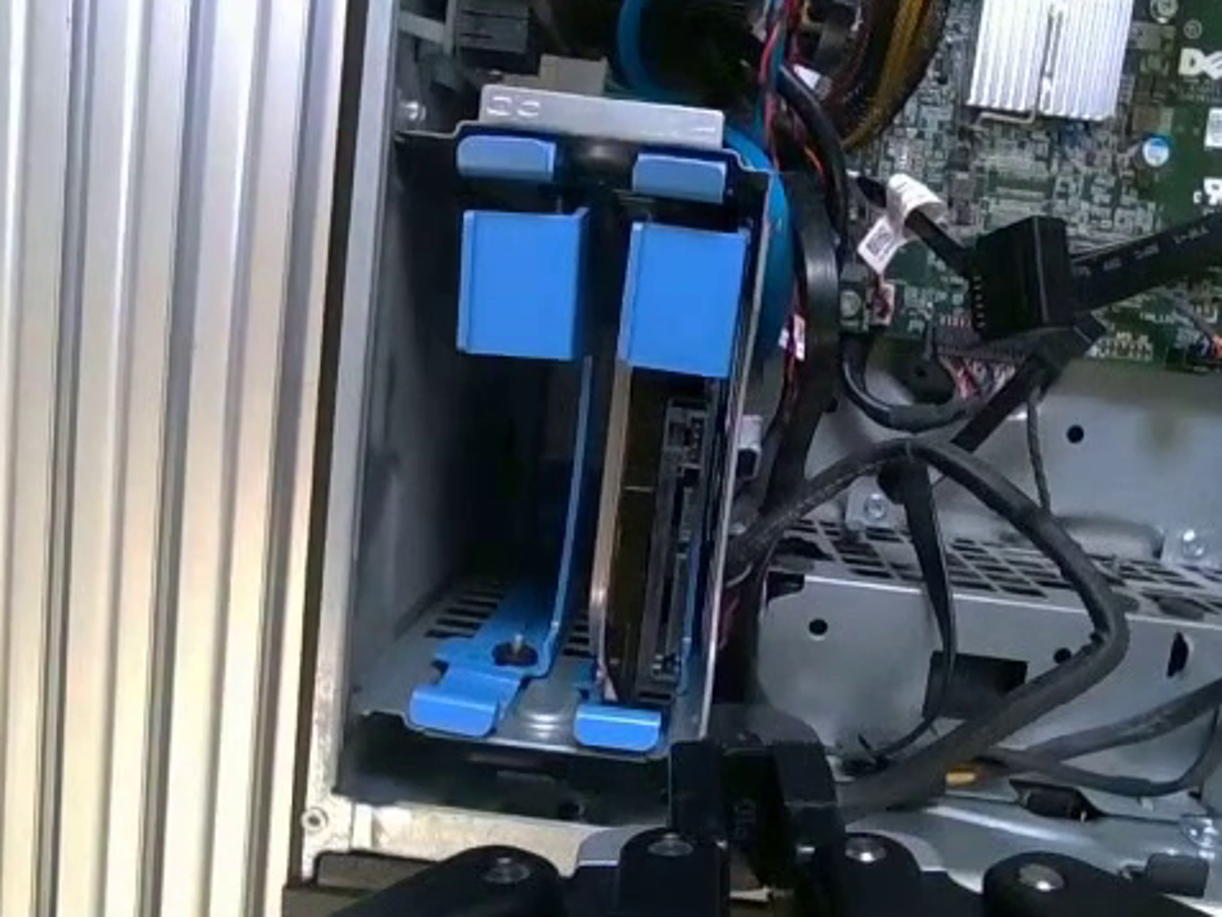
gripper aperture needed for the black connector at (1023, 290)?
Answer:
0.012 meters
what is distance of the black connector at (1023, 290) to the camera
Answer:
0.124 meters
